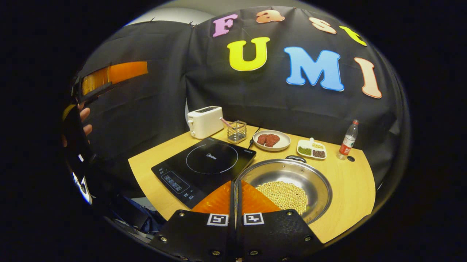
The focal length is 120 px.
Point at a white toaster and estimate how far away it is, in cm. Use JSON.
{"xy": [205, 123], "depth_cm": 62.7}
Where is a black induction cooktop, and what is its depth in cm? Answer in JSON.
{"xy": [213, 161], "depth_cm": 40.6}
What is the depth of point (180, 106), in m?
1.067
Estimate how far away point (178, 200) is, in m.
0.271
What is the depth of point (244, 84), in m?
0.748
